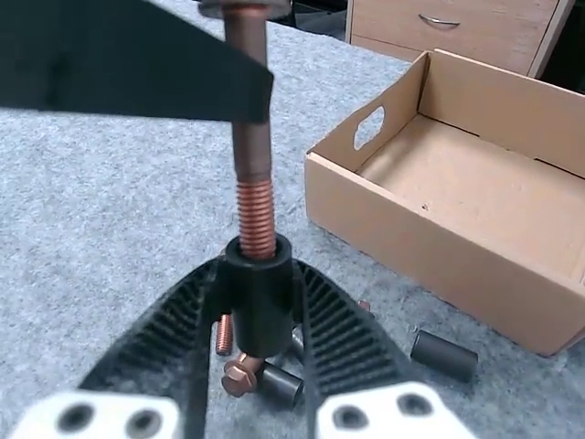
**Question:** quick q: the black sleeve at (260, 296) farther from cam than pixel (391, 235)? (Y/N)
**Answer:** N

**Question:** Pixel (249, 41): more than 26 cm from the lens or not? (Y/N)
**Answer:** N

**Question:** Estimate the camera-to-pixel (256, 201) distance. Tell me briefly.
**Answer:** The distance from the camera to pixel (256, 201) is 11.7 cm.

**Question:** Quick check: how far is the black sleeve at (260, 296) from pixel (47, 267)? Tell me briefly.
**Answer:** The black sleeve at (260, 296) and pixel (47, 267) sit about 27.0 cm from each other.

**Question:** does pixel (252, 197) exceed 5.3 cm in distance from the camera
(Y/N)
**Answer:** Y

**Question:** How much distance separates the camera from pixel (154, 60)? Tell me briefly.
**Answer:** Looking through the camera, pixel (154, 60) is about 7.7 cm away.

